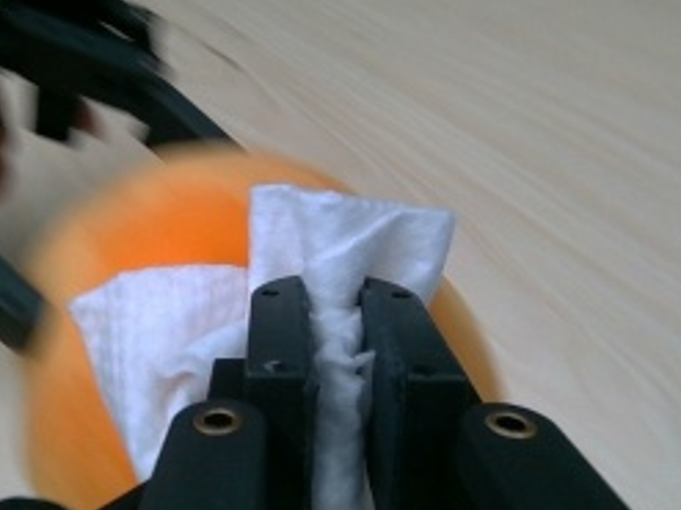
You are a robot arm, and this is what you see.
(1) I want the one farther from the camera, the white tissue at [348, 246] or the surface at [456, 97].
Solution: surface at [456, 97]
(2) Can you tell me which is farther away, the surface at [387, 213] or the surface at [343, 357]?
Solution: surface at [387, 213]
(3) Need depth of the surface at [453, 431] from the camera. [inches]
Solution: 2.9
